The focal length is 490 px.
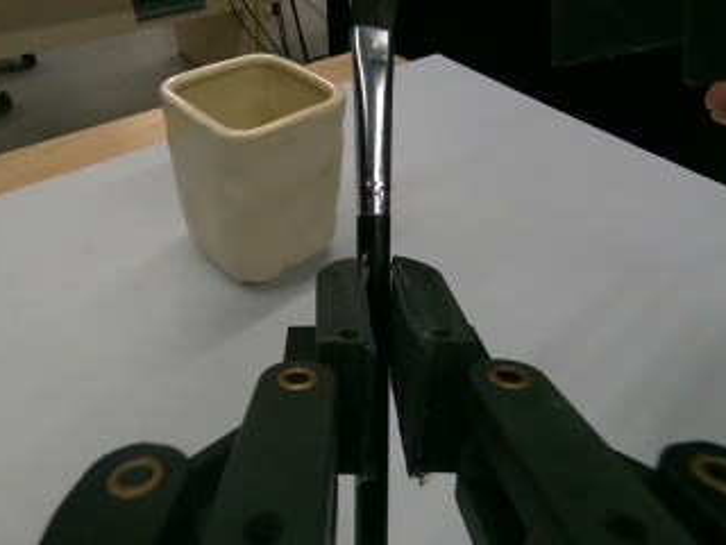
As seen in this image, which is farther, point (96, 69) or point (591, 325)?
point (96, 69)

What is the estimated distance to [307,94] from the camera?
0.28 m

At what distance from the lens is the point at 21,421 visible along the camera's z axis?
227mm

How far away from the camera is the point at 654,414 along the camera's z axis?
270 millimetres

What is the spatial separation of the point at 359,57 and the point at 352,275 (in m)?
0.04

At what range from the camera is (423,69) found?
0.56 m

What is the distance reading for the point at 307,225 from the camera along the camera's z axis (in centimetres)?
29.2

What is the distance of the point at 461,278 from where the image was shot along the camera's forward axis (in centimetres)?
32.7

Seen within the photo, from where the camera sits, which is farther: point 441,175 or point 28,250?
point 441,175

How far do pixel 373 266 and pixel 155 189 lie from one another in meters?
0.32

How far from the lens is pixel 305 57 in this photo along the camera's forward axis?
1783 millimetres

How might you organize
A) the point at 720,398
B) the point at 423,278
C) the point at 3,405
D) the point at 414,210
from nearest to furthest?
1. the point at 423,278
2. the point at 3,405
3. the point at 720,398
4. the point at 414,210

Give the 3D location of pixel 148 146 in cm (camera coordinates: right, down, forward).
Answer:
(-19.6, -11.5, 43.4)

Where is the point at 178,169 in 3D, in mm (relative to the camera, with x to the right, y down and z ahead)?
(-107, -59, 275)

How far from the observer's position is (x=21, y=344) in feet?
0.84

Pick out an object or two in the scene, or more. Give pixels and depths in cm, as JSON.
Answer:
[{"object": "cream cup", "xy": [255, 160], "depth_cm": 23.5}]

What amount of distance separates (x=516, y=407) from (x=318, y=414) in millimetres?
26

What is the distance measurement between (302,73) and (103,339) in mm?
188
